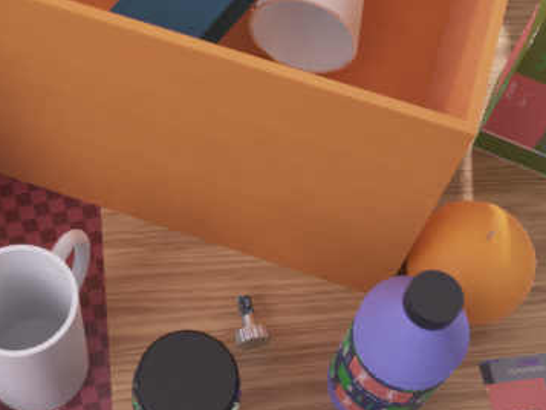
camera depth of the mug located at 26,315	25.2 in.
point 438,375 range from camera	21.6 in.
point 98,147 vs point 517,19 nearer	Point 98,147.
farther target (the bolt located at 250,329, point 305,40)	Point 305,40.
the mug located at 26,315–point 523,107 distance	14.7 in.
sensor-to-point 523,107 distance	27.4 in.
